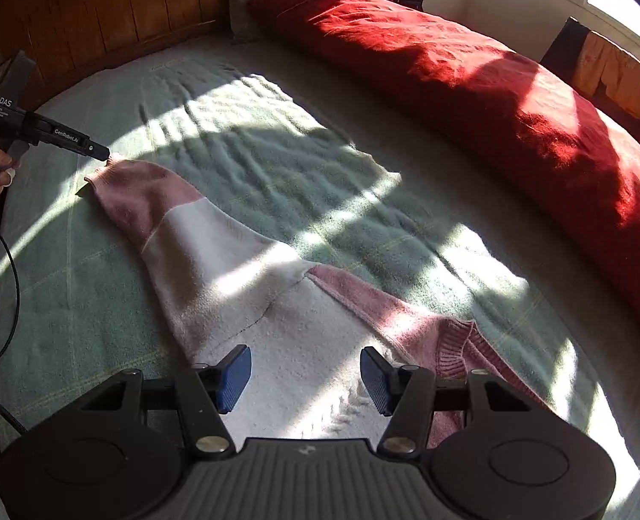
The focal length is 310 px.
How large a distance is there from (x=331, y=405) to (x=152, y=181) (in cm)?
36.3

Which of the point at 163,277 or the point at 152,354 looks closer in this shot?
the point at 152,354

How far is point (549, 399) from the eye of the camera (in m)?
0.24

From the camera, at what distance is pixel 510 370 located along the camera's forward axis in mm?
257

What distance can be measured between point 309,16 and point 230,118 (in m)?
0.44

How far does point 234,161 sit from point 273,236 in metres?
0.16

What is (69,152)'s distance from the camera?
463 mm

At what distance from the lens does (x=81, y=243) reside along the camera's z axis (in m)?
0.33

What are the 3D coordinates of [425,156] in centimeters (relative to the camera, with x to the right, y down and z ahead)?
(16.7, -16.6, 46.9)

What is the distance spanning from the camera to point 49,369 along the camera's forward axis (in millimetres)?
230

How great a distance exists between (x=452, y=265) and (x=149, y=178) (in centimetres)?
41.1

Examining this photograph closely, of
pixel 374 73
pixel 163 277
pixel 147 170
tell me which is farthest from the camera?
pixel 374 73

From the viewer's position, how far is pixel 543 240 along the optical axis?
14.77 inches

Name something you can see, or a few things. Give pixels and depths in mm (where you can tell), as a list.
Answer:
- window [626,7]
- pink ribbed neckline [458,349]: 272 mm
- long red duvet roll [488,93]: 422 mm
- pale green blanket [274,156]: 445 mm
- black cable [17,292]

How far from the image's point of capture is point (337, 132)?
1.633 ft

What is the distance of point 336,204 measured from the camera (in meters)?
0.39

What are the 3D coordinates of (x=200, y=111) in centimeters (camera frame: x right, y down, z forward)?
(-22.1, -28.5, 52.9)

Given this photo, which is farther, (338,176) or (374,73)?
(374,73)
